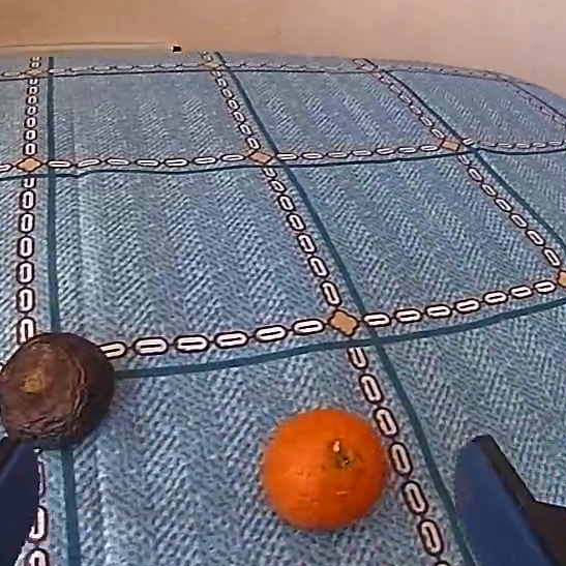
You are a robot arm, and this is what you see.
Put a dot at the midpoint of the small orange at [326, 458] and the dark brown round fruit at [55, 388]: is the dark brown round fruit at [55, 388] to the dot's right or left?
left
Would sliding the small orange at [326, 458] leftward in the image start closing the horizontal gap to the dark brown round fruit at [55, 388]?
yes
